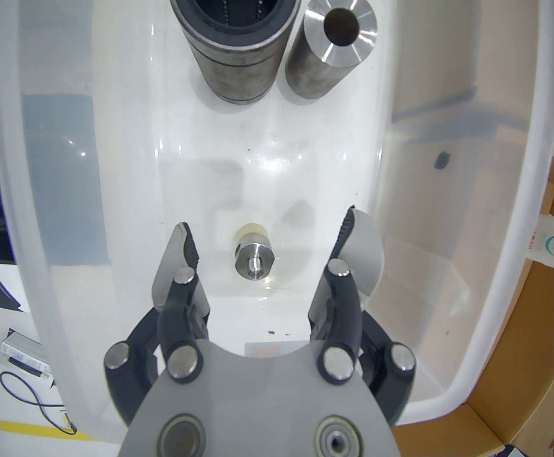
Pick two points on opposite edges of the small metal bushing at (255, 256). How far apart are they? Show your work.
Real size ≈ 2.5 cm
Endpoints: (235, 249), (273, 262)
Size in pixels = √((273 - 235)² + (262 - 249)²) = 40 px
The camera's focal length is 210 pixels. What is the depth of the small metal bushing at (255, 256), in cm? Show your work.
Depth = focal length × real size / size in pixels = 210 × 2.5 / 40 = 13.1 cm
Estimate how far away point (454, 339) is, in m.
0.104
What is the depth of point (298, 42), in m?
0.106
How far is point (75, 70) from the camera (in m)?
0.126
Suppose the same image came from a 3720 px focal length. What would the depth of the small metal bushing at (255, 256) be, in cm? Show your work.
Depth = focal length × real size / size in pixels = 3720 × 2.5 / 40 = 232.5 cm
